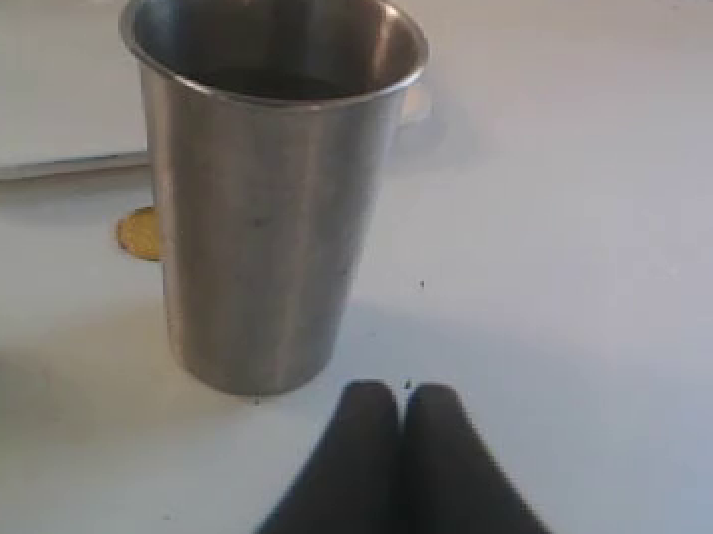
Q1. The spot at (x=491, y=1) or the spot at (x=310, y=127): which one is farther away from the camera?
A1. Comparing how far the spot at (x=491, y=1) and the spot at (x=310, y=127) are from the camera, the farther is the spot at (x=491, y=1).

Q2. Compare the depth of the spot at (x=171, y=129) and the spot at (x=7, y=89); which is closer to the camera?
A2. Between the spot at (x=171, y=129) and the spot at (x=7, y=89), the lens is nearest to the spot at (x=171, y=129).

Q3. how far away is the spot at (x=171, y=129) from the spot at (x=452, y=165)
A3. The 3D distance between the spot at (x=452, y=165) and the spot at (x=171, y=129) comes to 9.4 inches.

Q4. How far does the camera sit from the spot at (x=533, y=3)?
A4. Measured from the camera, the spot at (x=533, y=3) is 26.3 inches away.

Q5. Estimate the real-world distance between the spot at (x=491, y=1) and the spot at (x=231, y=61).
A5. The segment joining the spot at (x=491, y=1) and the spot at (x=231, y=61) has a length of 15.2 inches.

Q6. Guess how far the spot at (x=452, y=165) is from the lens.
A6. Along the camera's viewing axis, the spot at (x=452, y=165) is 19.0 inches out.

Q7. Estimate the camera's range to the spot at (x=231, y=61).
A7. In camera coordinates, the spot at (x=231, y=61) has a depth of 12.4 inches.

